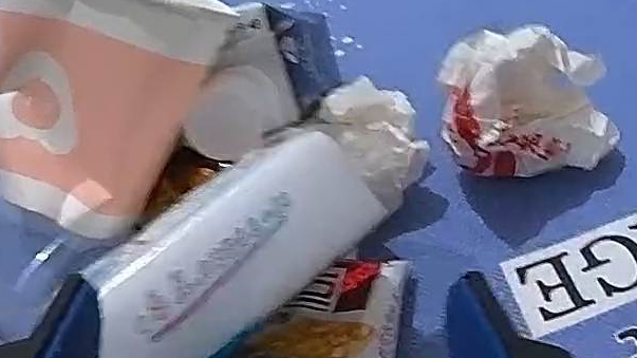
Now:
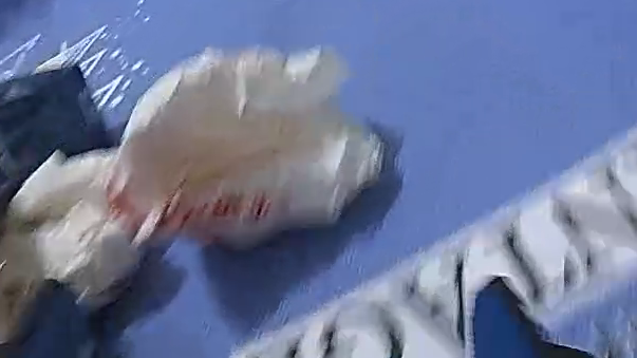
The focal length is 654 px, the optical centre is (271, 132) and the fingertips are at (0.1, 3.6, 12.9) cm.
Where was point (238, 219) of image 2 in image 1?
[534, 154]
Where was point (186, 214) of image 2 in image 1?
[509, 140]
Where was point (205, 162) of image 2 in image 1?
[528, 104]
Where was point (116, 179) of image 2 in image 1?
[468, 96]
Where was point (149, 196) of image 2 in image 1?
[492, 118]
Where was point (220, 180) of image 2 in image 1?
[533, 120]
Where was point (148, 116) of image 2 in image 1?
[510, 53]
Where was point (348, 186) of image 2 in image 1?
[604, 150]
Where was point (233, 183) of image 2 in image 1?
[541, 125]
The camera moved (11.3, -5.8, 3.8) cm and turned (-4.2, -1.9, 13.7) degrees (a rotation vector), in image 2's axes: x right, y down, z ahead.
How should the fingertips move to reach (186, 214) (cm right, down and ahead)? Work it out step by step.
Same point in image 1: (509, 140)
Lens distortion: small
Without the rotation = (509, 140) rotated by (4.2, 1.9, -13.7) degrees = (524, 32)
Parallax in x = 524 − 186 = 338 px
Pixels from centre = 524 − 271 = 253 px
Depth = (focal length × move right − pixels from centre × move ahead) ÷ parallax = (654 × 11.3 − 253 × 3.8) ÷ 338 = (7390.2 − 961.4) ÷ 338 = 6428.8 ÷ 338 = 19.0 cm
Right of the camera = (x − centre x) × depth ÷ focal length = (186 − 271) × 19.0 ÷ 654 = -2.5 cm
Down from the camera = (y − centre y) × depth ÷ focal length = (214 − 132) × 19.0 ÷ 654 = 2.4 cm
Offset = (right, down, depth) − fingertips = (-2.5, 2.4, 19.0) − (0.1, 3.6, 12.9) = (-2.6, -1.2, 6.1) cm
Between the fingers? no
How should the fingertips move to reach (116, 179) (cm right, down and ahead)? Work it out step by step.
Same point in image 1: (468, 96)
Lens distortion: small
Without the rotation = (468, 96) rotated by (4.2, 1.9, -13.7) degrees = (473, -2)
Parallax in x = 473 − 116 = 357 px
Pixels from centre = 473 − 271 = 202 px
Depth = (focal length × move right − pixels from centre × move ahead) ÷ parallax = (654 × 11.3 − 202 × 3.8) ÷ 357 = (7390.2 − 767.6) ÷ 357 = 6622.6 ÷ 357 = 18.6 cm
Right of the camera = (x − centre x) × depth ÷ focal length = (116 − 271) × 18.6 ÷ 654 = -4.4 cm
Down from the camera = (y − centre y) × depth ÷ focal length = (179 − 132) × 18.6 ÷ 654 = 1.3 cm
Offset = (right, down, depth) − fingertips = (-4.4, 1.3, 18.6) − (0.1, 3.6, 12.9) = (-4.5, -2.3, 5.7) cm
Between the fingers? no
